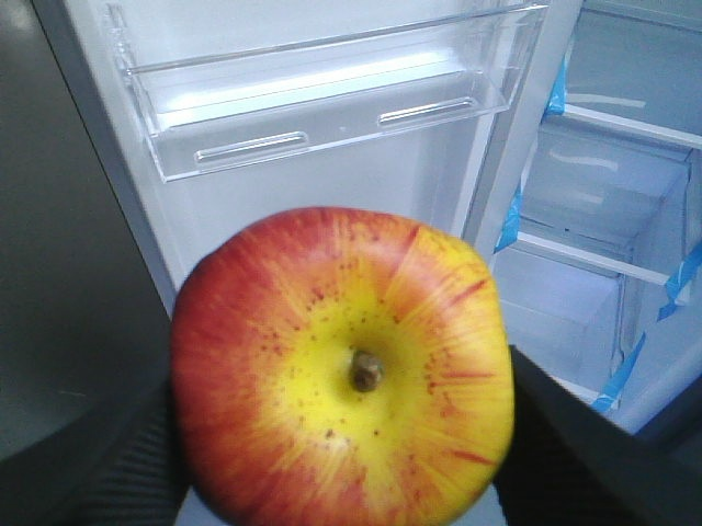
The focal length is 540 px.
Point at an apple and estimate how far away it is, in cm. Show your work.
Pixel: (339, 329)
Endpoints: (171, 366), (510, 366)
Span in pixels = 510 - 171 = 339 px
Real span ≈ 5.9 cm
Distance from the camera = focal length · real span / span in pixels = 540 · 5.9 / 339 = 9.4 cm
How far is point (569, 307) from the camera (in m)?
1.341
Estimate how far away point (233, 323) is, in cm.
9.3
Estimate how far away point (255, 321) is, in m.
0.093
